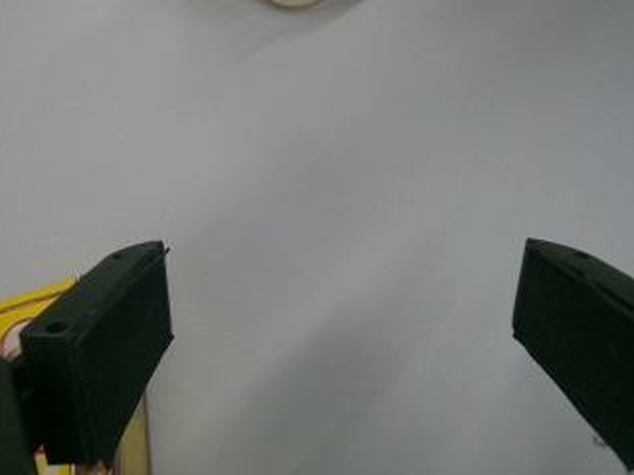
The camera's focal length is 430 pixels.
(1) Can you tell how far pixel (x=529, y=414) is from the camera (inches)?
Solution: 5.1 inches
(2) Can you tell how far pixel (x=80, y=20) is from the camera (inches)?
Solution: 10.9 inches
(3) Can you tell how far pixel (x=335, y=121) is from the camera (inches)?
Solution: 7.9 inches
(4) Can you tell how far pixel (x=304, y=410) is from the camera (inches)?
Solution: 5.3 inches
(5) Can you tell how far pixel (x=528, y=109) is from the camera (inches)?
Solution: 7.6 inches
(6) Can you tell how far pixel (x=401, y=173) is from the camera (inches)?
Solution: 7.1 inches
